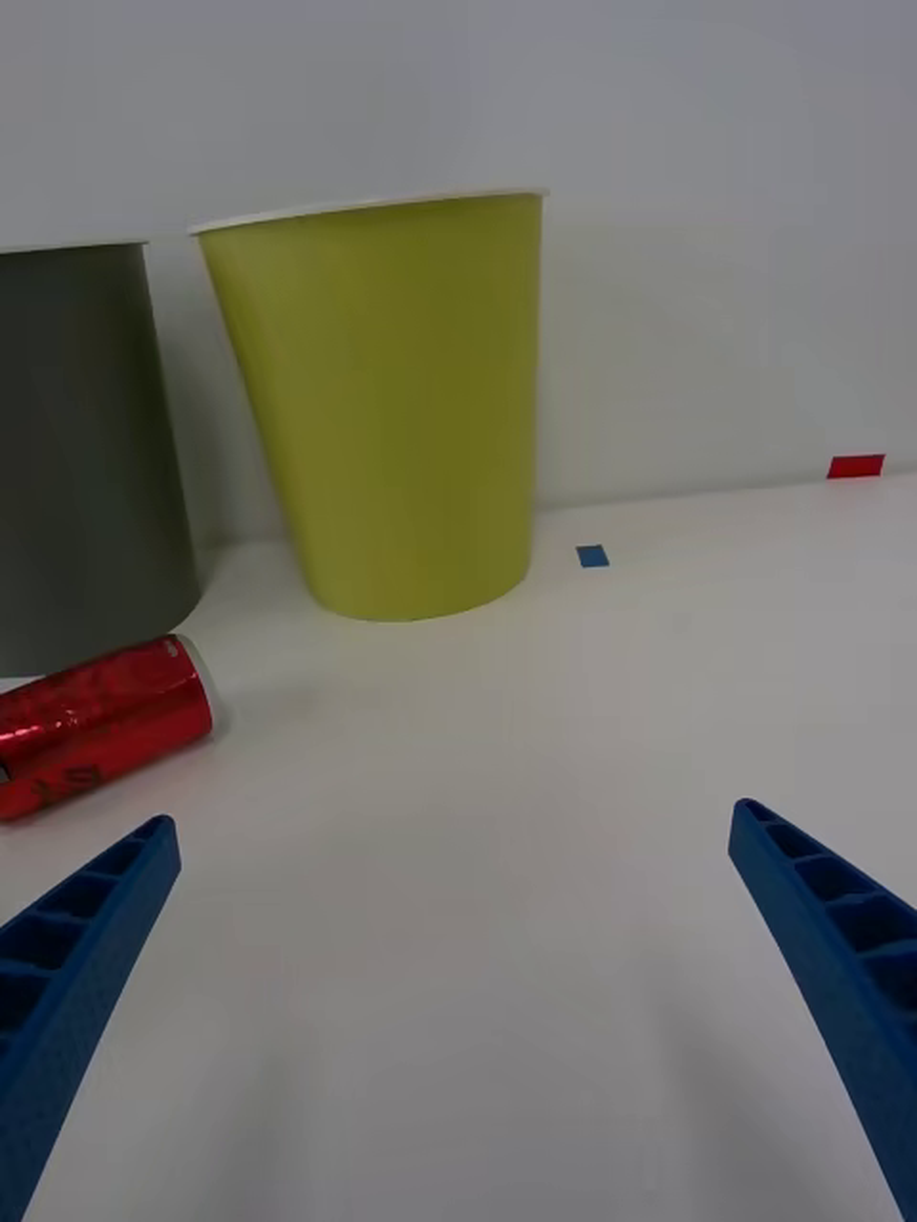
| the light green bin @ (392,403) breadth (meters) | 0.167 |
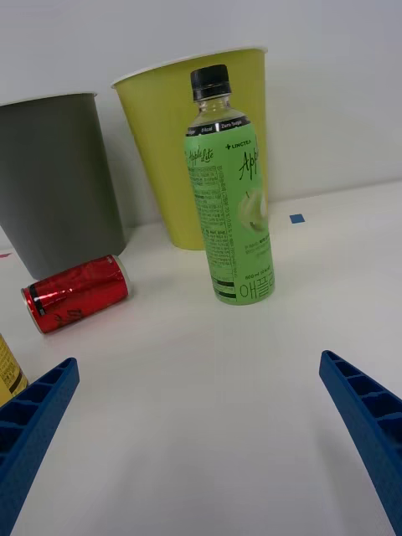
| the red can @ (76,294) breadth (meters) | 0.055 |
